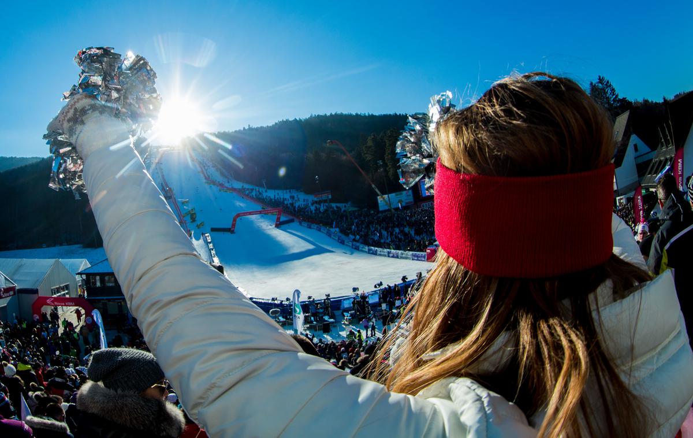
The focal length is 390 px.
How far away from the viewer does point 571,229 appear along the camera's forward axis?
722 millimetres

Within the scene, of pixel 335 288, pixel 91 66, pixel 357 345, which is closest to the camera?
pixel 91 66

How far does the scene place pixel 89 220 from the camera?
52.8m

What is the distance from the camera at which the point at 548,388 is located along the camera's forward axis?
2.16 feet

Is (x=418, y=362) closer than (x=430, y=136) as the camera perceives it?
Yes

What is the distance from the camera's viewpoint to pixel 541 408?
660 mm

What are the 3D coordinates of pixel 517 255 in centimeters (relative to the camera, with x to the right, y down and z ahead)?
(32, 7, 73)

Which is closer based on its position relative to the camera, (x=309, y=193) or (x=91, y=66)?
(x=91, y=66)

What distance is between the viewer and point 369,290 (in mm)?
17469

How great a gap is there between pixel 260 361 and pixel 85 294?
99.3 feet

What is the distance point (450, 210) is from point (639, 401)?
449 mm

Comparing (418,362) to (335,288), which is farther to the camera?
(335,288)

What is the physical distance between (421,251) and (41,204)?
5879 centimetres

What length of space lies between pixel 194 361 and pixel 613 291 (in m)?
0.78

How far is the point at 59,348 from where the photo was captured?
13.9 m

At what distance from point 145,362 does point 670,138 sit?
33603 mm

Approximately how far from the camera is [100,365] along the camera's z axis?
1793 millimetres

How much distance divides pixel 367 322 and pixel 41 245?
55.0 metres

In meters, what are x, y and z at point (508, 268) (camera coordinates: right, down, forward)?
(0.30, 0.09, 0.74)

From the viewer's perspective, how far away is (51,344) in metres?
13.6

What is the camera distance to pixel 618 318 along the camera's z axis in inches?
26.5

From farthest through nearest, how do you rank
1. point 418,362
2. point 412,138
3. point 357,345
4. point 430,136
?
point 357,345
point 412,138
point 430,136
point 418,362

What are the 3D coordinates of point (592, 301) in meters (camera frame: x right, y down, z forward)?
(0.45, 0.15, 0.72)
